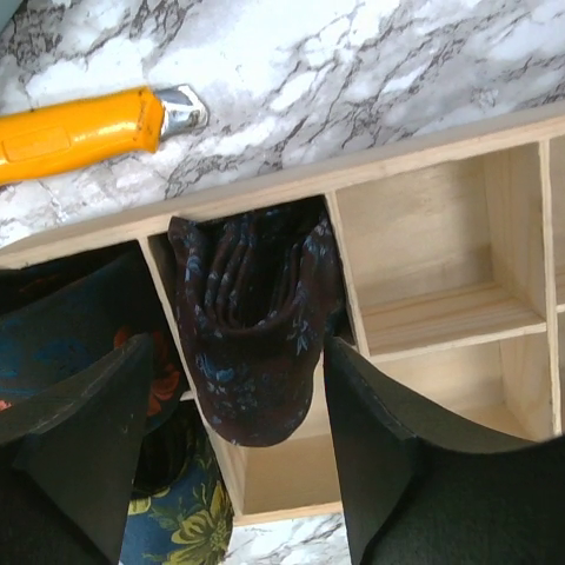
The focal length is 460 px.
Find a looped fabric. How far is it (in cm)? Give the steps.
Location: (258, 279)
Opposite edges: (247, 213), (277, 442)
Apparent size = √((277 - 247)² + (442 - 213)²) = 231 px
Actual size ≈ 8.6 cm
Distance = focal length × actual size / apparent size = 460 × 8.6 / 231 = 17.1 cm
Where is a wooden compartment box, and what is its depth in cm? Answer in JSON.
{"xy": [483, 234], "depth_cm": 22.5}
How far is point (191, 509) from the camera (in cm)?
18.4
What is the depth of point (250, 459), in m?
0.26
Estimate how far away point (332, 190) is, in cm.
17.0
